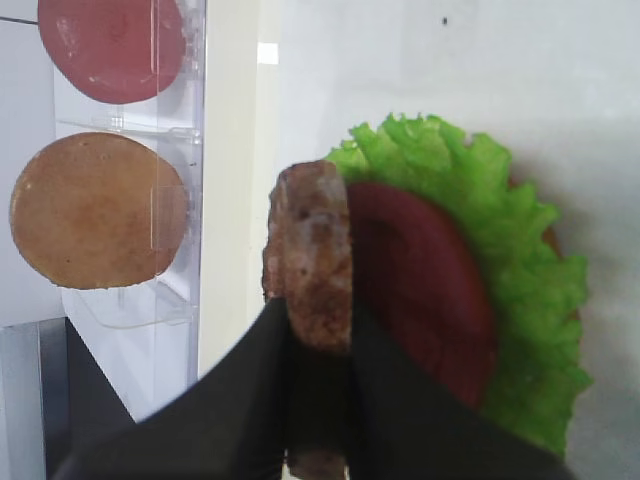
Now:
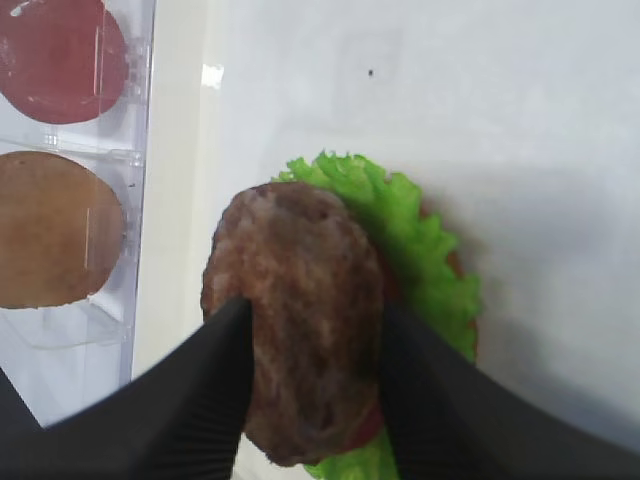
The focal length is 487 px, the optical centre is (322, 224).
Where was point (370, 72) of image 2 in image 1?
[444, 21]
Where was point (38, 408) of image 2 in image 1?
[117, 382]
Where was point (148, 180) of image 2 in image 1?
[206, 157]
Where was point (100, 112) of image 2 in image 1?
[158, 90]
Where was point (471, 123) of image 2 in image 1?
[573, 70]
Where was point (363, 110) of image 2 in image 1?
[436, 65]
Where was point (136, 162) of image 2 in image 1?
[196, 140]
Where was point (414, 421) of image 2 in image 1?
on the gripper
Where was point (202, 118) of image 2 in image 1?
[259, 89]
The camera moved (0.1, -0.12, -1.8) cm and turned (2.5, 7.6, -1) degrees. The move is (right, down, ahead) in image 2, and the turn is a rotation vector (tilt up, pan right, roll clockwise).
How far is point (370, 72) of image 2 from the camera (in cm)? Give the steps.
Same point in image 1: (444, 21)
Lens distortion: small
Without the rotation = (444, 21) rotated by (-2.5, -7.6, 1) degrees = (379, 52)
Disparity in y = 52 - 72 = -20 px
Pixels from centre = 52 - 224 = -172 px
Depth = (focal length * move down - pixels from centre * move ahead) / disparity = (487 * (-0.12) - (-172) * (-1.8)) / (-20) = (-58.44 - 309.6) / (-20) = -368.04 / (-20) = 18.4 cm
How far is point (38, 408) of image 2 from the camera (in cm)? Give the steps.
Same point in image 1: (117, 382)
Lens distortion: small
Without the rotation = (117, 382) rotated by (-2.5, -7.6, 1) degrees = (29, 413)
Disparity in x = 29 - 38 = -9 px, too small to triangulate
Estimated depth ≈ 49.2 cm
